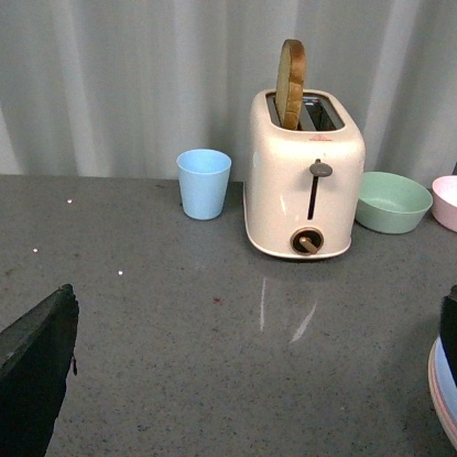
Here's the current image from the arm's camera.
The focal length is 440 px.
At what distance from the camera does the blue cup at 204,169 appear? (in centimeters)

The camera is 65.4 centimeters from the blue cup at 204,169.

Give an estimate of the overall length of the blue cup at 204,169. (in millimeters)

104 millimeters, roughly.

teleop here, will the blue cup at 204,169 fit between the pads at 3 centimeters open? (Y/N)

N

